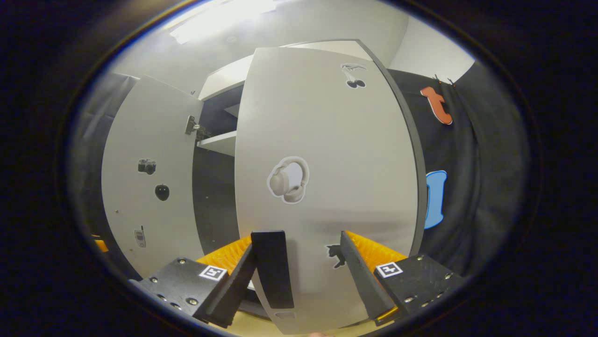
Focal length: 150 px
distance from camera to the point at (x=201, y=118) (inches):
13.9
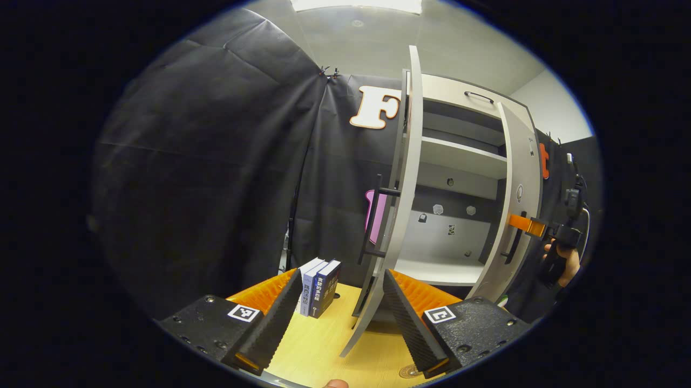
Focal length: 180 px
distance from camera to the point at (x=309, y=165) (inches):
26.9
